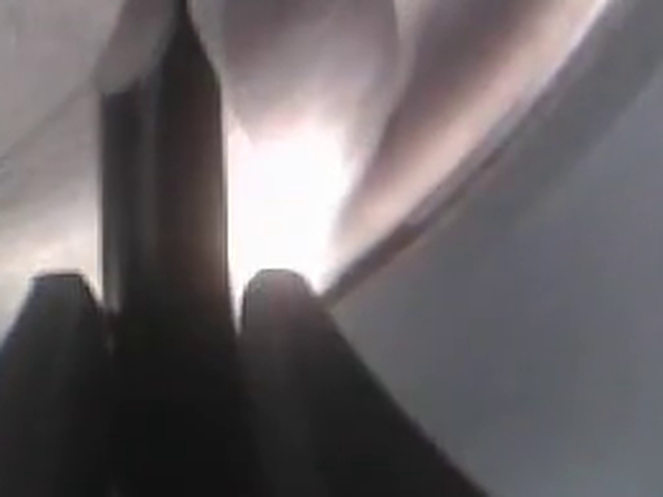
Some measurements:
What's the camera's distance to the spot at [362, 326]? approx. 166 mm
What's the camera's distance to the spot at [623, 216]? approx. 158 mm
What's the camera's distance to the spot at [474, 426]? approx. 170 mm
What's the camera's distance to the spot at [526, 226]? approx. 160 mm
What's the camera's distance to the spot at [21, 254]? approx. 159 mm
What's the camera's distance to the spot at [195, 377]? approx. 103 mm
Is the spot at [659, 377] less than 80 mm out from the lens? no
